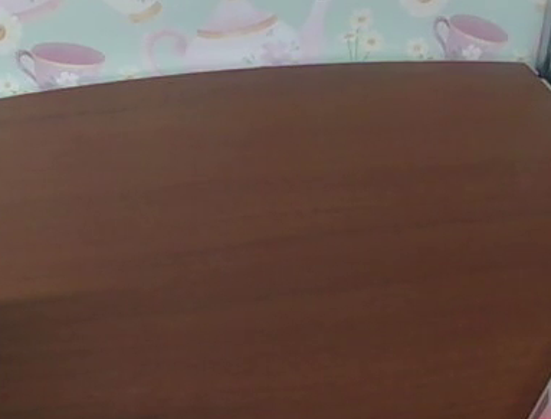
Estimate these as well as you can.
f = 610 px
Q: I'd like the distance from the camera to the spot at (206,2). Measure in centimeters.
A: The distance between the lens and the spot at (206,2) is 42.5 centimeters.
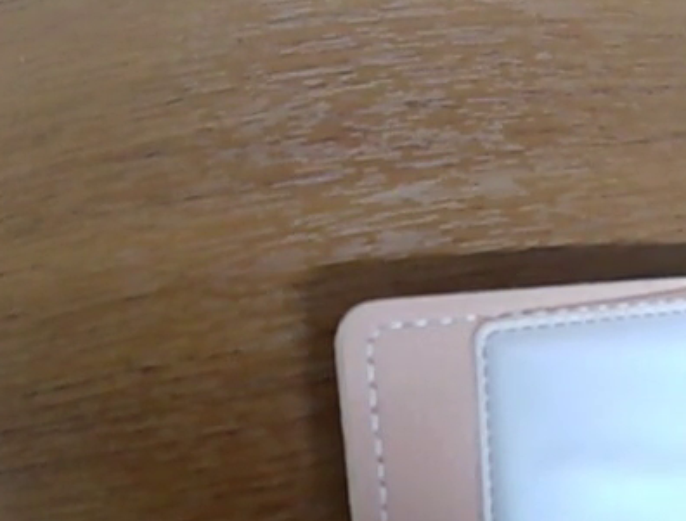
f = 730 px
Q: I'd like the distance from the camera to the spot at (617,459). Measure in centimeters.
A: The distance between the lens and the spot at (617,459) is 8.6 centimeters.
